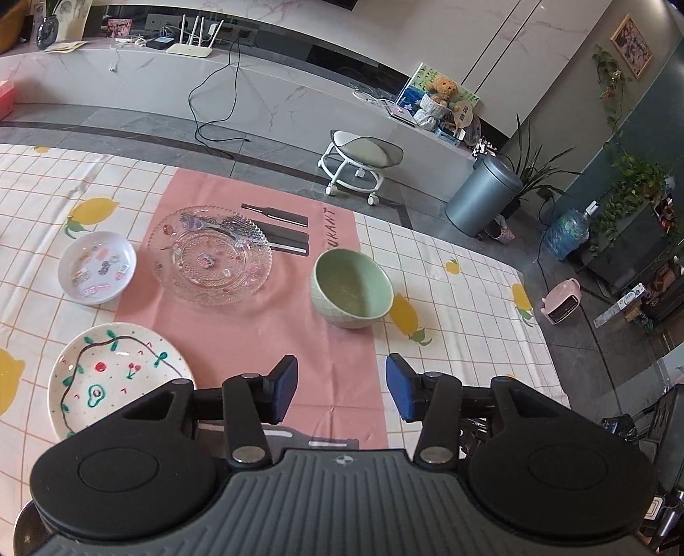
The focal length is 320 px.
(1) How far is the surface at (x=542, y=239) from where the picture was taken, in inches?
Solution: About 86.9in
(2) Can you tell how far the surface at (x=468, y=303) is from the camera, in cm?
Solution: About 52.2cm
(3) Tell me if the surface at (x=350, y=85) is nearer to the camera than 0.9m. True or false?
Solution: False
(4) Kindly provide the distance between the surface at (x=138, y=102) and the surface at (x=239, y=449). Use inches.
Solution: About 63.2in
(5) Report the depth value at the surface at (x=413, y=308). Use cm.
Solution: About 45.4cm
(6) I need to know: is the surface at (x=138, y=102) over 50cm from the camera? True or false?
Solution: True
